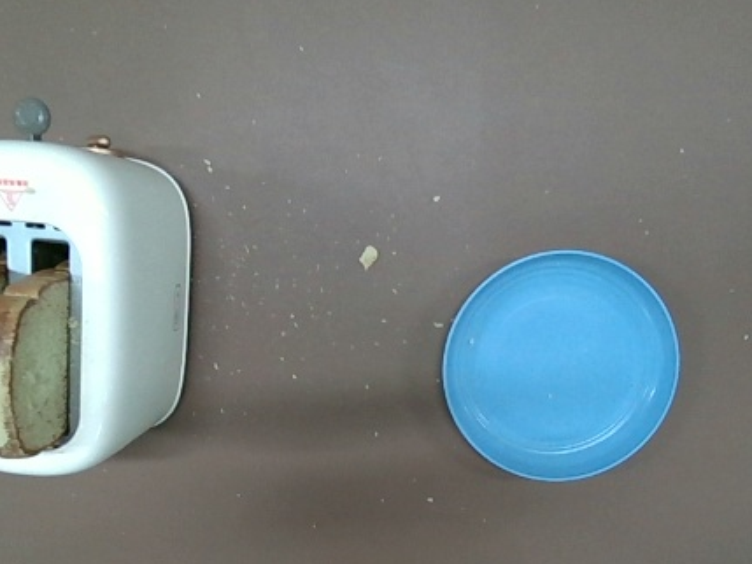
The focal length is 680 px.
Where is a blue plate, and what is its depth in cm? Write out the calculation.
Position in the image: (560, 372)
Endpoints: (508, 470), (613, 261)
Size in pixels = sqrt((613 - 508)**2 + (470 - 261)**2) = 234 px
Physical size ~ 20.0 cm
Distance = focal length * physical size / size in pixels = 680 * 20.0 / 234 = 58.1 cm
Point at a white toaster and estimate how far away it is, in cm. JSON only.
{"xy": [95, 209], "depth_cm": 42.8}
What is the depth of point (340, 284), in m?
0.590
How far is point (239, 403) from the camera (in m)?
0.612
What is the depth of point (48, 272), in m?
0.427
